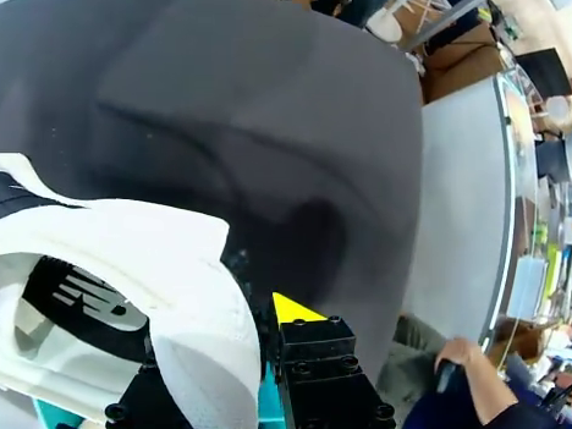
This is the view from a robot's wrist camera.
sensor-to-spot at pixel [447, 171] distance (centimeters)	89.3
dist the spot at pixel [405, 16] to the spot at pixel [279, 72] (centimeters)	194.1
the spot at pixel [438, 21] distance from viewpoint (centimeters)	81.0
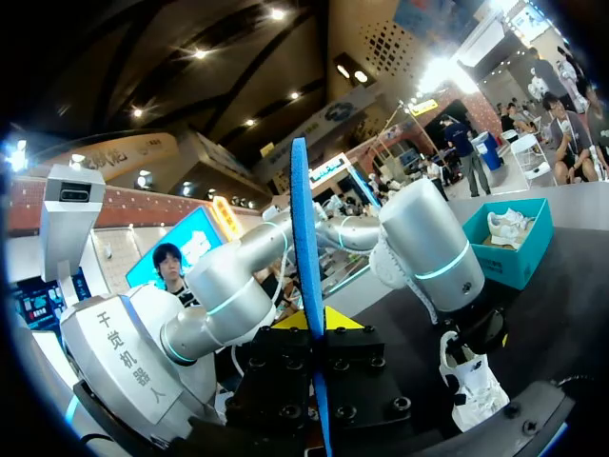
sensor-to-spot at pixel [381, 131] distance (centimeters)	596.3
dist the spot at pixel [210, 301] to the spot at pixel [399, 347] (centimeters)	57.7
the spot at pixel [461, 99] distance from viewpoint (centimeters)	375.5
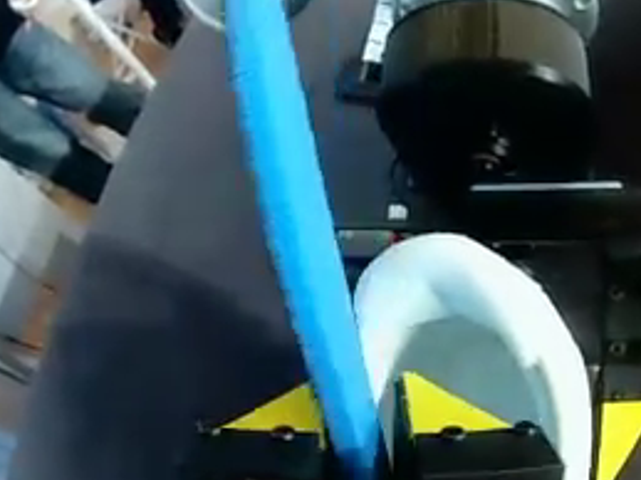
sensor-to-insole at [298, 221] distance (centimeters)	8.5
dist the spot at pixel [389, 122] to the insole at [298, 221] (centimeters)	8.6
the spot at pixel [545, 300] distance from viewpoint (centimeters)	11.9
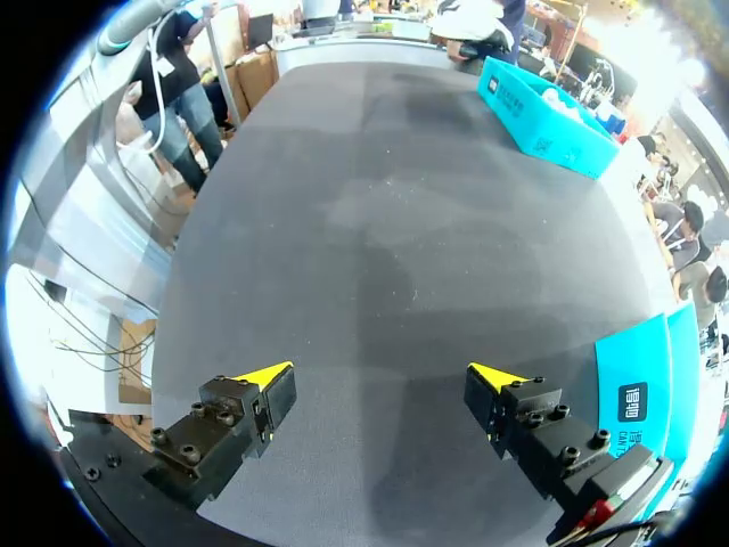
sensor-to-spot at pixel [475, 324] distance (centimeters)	25.7
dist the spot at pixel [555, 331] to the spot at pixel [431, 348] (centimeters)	18.3
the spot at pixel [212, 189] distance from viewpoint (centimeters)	32.3
